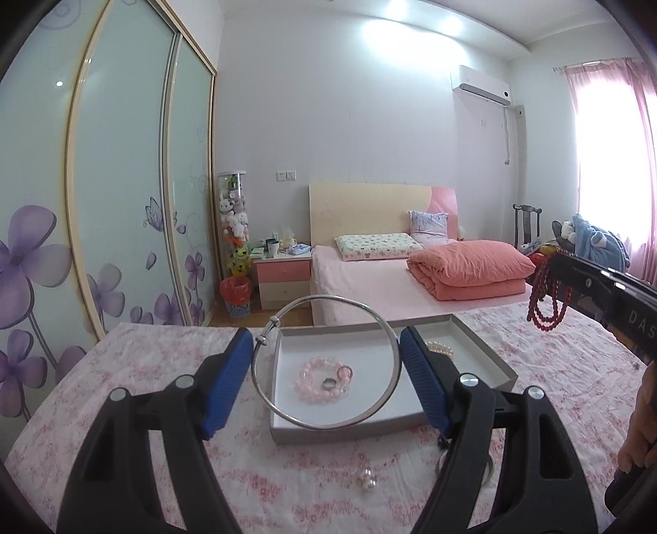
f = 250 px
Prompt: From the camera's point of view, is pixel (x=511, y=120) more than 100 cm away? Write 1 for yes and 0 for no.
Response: 1

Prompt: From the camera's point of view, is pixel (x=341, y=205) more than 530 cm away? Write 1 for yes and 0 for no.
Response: 0

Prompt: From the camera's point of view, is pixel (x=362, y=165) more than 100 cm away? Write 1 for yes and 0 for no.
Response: 1

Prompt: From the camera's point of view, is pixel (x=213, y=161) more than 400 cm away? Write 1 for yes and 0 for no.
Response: 0

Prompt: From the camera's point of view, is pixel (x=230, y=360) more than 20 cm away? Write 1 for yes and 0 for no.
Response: 0

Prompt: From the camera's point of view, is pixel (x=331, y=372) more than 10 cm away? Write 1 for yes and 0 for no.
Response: 1

